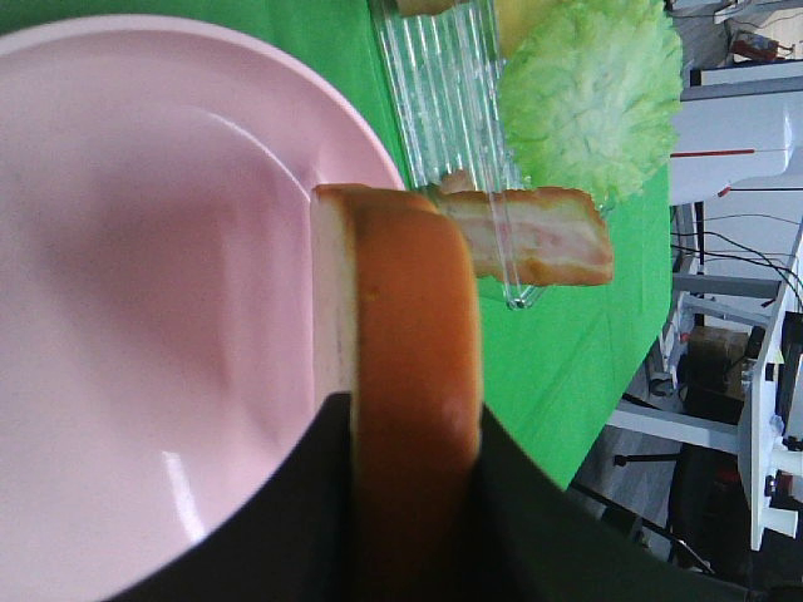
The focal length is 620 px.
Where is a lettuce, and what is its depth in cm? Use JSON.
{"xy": [590, 87], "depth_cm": 33.7}
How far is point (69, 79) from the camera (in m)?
0.150
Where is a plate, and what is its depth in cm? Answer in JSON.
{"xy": [168, 143], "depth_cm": 18.1}
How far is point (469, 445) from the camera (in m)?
0.086
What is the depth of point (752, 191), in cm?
300.3
